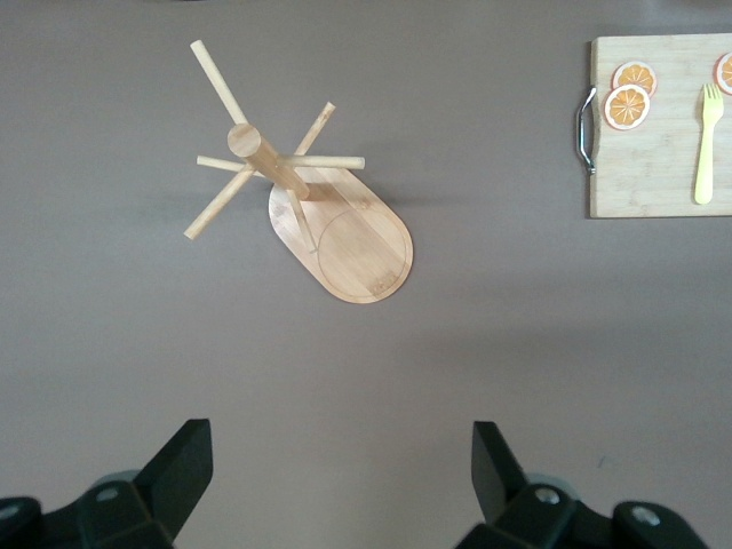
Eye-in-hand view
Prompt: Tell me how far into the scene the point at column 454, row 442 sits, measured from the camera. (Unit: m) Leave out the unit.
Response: 0.63

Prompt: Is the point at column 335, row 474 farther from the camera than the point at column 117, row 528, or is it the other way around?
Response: point at column 335, row 474

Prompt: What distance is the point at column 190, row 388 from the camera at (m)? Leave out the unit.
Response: 0.62

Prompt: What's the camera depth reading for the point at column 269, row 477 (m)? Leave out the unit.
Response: 0.63

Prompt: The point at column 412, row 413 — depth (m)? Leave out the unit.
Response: 0.63

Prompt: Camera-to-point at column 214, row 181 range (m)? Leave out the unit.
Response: 0.60

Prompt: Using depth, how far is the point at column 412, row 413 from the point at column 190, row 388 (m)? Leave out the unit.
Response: 0.31

